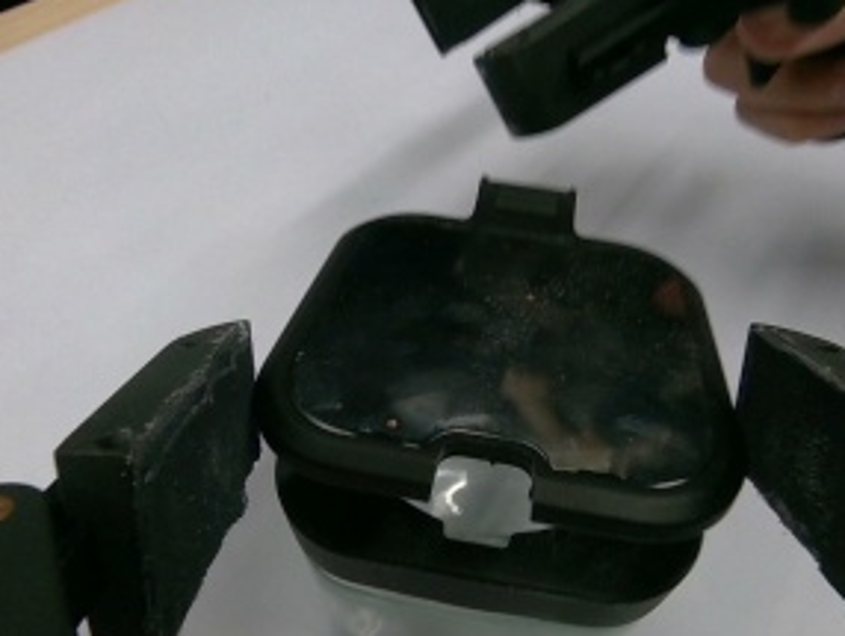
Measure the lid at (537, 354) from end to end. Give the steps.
Physical size ≈ 7.9 cm
Endpoints: (295, 311), (726, 388)
Size in pixels = √((726 - 295)² + (388 - 311)²) = 438 px
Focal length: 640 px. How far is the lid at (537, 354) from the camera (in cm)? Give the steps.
Depth = focal length × physical size / size in pixels = 640 × 7.9 / 438 = 11.5 cm
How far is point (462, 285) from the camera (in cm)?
13.2
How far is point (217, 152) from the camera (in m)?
0.308
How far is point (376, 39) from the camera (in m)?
0.380
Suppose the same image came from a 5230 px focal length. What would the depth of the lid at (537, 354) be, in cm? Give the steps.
Depth = focal length × physical size / size in pixels = 5230 × 7.9 / 438 = 94.3 cm
